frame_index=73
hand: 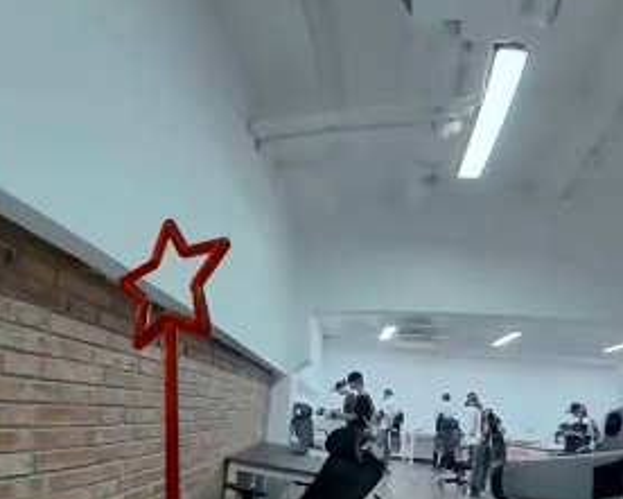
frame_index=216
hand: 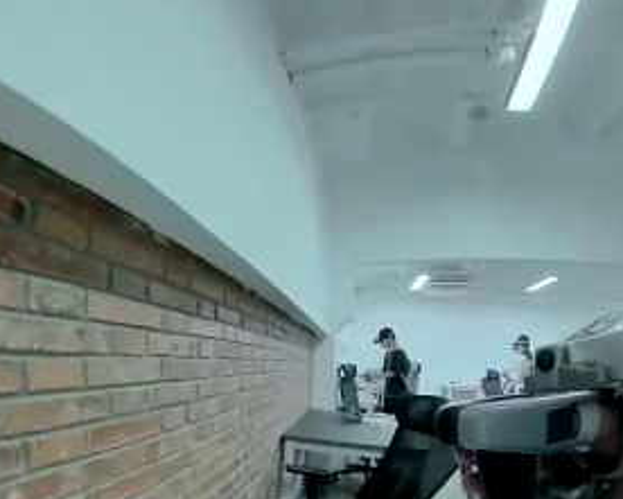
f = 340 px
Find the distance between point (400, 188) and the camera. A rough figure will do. I'd say 3.4 m.
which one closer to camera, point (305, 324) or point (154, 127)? Closer: point (154, 127)
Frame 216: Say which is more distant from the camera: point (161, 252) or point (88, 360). Probably point (161, 252).
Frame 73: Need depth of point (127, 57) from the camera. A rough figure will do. Somewhere near 0.9 m.
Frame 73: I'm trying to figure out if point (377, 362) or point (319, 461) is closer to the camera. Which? Looks like point (319, 461).
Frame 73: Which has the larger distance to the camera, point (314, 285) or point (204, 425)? Point (314, 285), I'd say.
